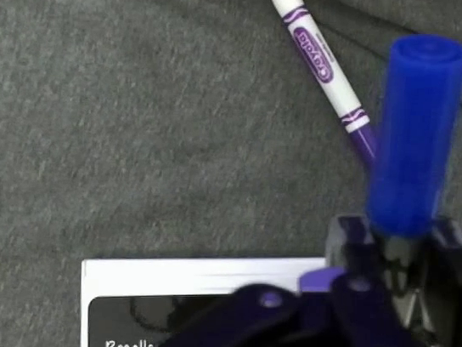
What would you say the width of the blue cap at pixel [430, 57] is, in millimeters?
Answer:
18
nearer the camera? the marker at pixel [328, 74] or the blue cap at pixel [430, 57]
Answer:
blue cap
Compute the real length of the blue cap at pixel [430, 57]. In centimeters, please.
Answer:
5.1
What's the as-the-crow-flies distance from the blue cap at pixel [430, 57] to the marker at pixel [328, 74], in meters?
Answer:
0.216
